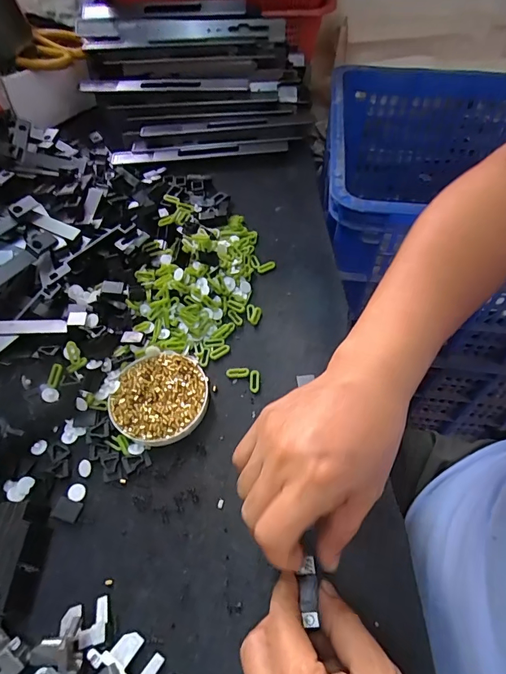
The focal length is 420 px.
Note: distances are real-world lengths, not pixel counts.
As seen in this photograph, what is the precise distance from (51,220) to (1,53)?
28.2 cm

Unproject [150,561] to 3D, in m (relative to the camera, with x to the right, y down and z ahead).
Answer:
(-0.065, 0.143, 0.267)

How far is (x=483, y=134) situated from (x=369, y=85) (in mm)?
197

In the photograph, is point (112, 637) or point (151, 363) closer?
point (112, 637)

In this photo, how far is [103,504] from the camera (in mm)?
289

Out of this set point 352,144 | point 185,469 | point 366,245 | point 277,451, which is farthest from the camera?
point 352,144

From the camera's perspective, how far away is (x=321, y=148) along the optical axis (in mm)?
883

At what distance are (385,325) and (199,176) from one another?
1.120 ft

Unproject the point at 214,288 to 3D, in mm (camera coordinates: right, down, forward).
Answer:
(-35, -45, 383)

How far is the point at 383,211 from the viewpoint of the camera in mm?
419

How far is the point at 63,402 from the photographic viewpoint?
1.059 feet

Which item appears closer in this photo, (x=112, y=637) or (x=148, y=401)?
(x=112, y=637)

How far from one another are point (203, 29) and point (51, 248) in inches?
15.03

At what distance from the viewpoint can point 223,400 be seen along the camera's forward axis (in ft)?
1.101

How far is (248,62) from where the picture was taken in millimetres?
537

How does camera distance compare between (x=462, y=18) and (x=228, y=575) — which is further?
(x=462, y=18)

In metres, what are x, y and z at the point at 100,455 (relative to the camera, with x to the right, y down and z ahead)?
(-0.113, 0.087, 0.309)

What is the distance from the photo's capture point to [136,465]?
11.87 inches

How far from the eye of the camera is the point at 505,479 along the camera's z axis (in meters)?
0.302

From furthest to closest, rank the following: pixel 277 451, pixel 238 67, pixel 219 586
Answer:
pixel 238 67, pixel 219 586, pixel 277 451

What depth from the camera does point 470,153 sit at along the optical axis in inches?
27.02

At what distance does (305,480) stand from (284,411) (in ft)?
0.144

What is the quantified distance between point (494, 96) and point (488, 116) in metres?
0.028
